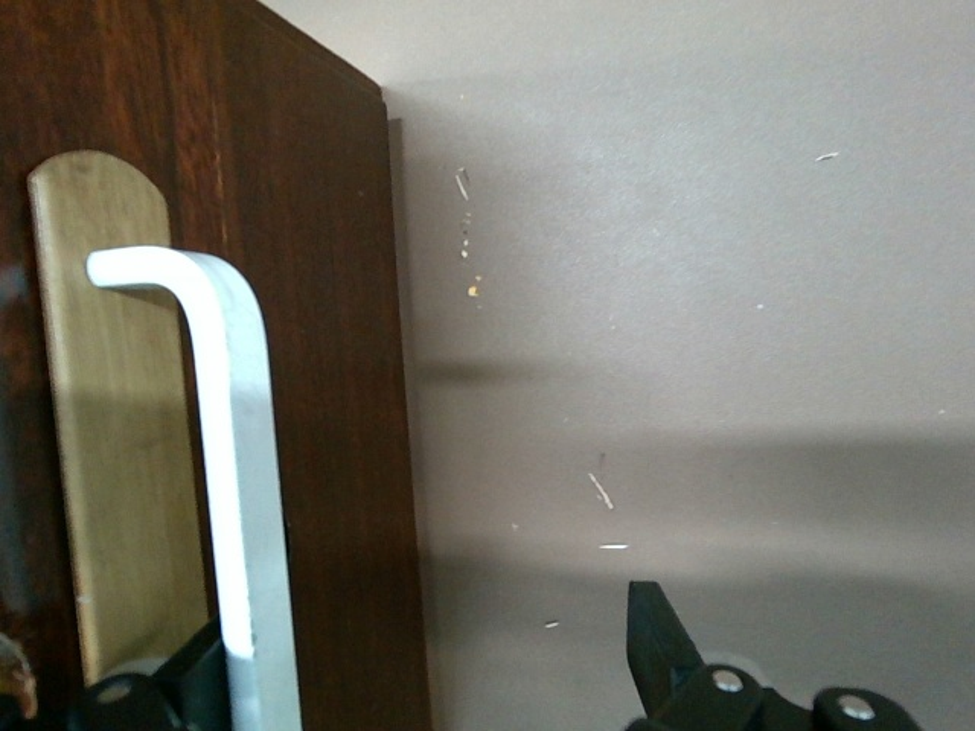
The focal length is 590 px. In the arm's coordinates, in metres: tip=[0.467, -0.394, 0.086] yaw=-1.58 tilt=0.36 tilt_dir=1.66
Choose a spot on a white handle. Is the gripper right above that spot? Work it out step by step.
White handle: pixel (227, 474)
Where the gripper would land: (547, 489)
Gap right in the picture ~ -0.021 m
Gap up in the picture ~ 0.049 m
Picture right, in the arm's axes = (cos(yaw), sin(yaw)) = (cos(-1.58), sin(-1.58)) = (-0.009, -1.000)
Picture up, in the arm's axes = (-sin(yaw), cos(yaw)) = (1.000, -0.009)
Move = gap right * picture right + gap up * picture up = -0.021 * (-0.009, -1.000) + 0.049 * (1.000, -0.009) = (0.049, 0.021) m
Goal = tip + move = (0.467, -0.394) + (0.049, 0.021) = (0.516, -0.373) m
Distance to move = sqrt(0.049**2 + 0.021**2) = 0.053 m
Lined up (within 0.02 m)? 0.053 >= 0.02, so no
